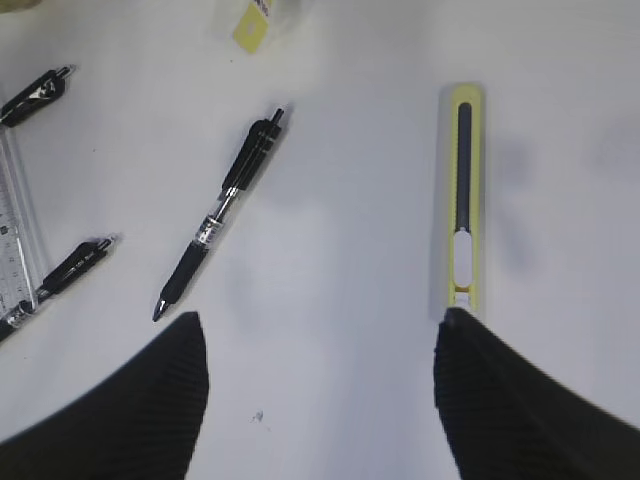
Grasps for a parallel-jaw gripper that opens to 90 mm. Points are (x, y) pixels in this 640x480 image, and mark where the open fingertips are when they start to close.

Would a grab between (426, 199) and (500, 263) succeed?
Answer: No

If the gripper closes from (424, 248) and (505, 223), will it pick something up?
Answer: Yes

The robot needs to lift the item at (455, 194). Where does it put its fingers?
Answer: [[414, 234], [514, 226]]

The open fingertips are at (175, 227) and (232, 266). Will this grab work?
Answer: Yes

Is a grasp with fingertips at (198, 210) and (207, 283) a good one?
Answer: No

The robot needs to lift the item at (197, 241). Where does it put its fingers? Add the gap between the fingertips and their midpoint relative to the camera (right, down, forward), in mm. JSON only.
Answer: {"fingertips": [[197, 203], [241, 232]], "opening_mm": 34, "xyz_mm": [-61, -2, 292]}

